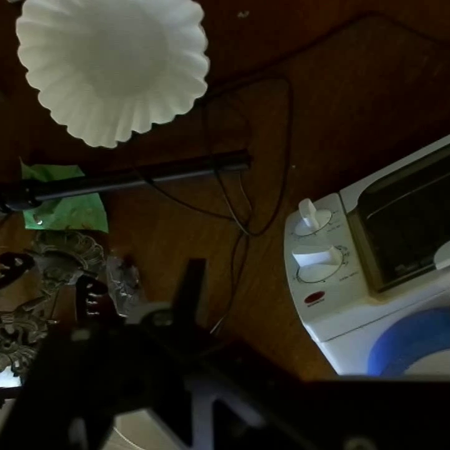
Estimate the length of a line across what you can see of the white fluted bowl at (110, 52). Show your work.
Physical size ≈ 15.0 cm
Edges: (27, 74), (205, 74)
Size in the image = 205 − 27 = 178 px
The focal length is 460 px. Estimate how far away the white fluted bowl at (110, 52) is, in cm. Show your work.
Distance = focal length × physical size / size in the image = 460 × 15.0 / 178 = 38.8 cm
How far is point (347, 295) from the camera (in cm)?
32.9
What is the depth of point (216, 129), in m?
0.469
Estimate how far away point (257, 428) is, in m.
0.080
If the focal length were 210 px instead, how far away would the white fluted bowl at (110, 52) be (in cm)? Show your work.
Distance = focal length × physical size / size in the image = 210 × 15.0 / 178 = 17.7 cm
